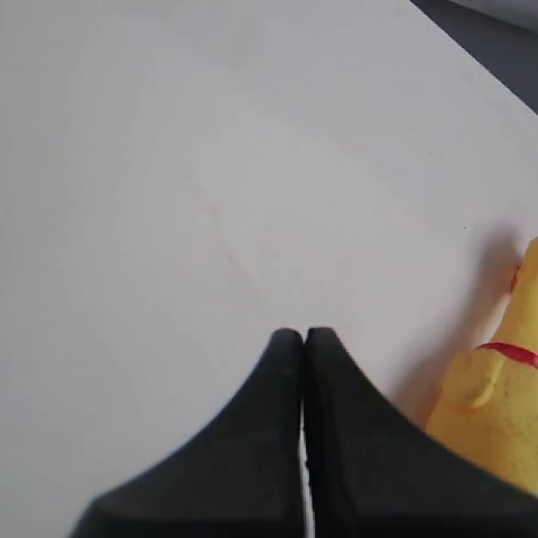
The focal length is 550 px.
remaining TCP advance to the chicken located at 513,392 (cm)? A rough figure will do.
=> The chicken located at 513,392 is 18 centimetres ahead.
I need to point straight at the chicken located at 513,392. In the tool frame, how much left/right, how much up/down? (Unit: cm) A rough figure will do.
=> Go 13 centimetres right and 13 centimetres down.
